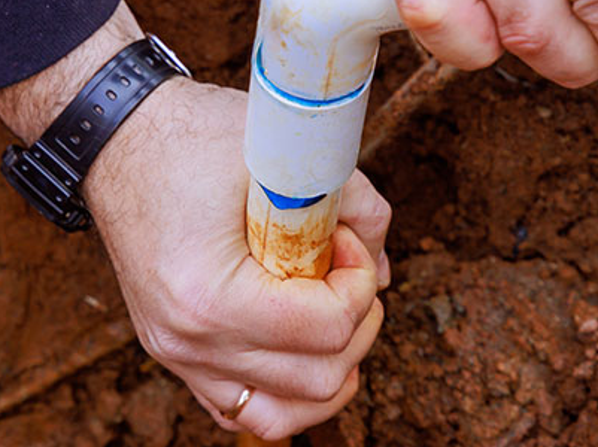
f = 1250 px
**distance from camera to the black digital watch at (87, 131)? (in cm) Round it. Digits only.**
44

